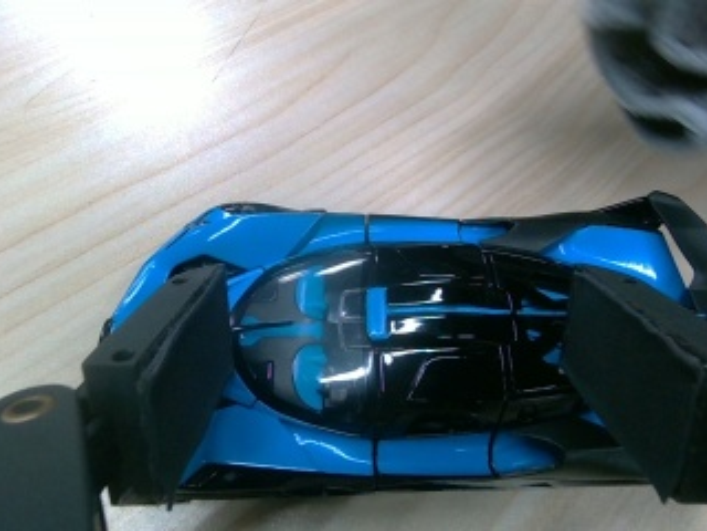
Question: Which one is less deep in the scene, the surface at x=460, y=65 or the surface at x=78, y=113?
Answer: The surface at x=78, y=113, I think.

Question: depth from camera for the surface at x=571, y=200
Answer: Roughly 0.164 meters from the viewpoint.

Question: The surface at x=460, y=65 to the surface at x=71, y=304, how far?
Answer: Close to 0.162 meters.

